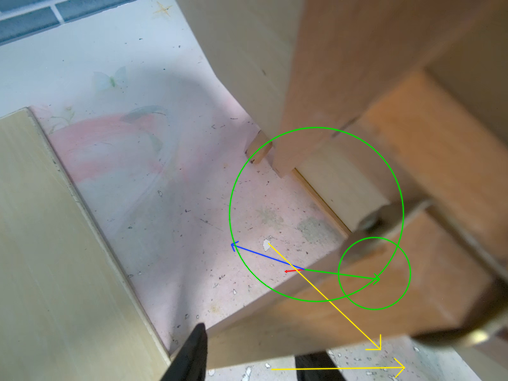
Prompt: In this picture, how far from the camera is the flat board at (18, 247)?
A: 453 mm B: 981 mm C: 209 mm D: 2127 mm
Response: C

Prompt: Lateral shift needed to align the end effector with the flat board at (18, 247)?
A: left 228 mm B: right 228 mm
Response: A

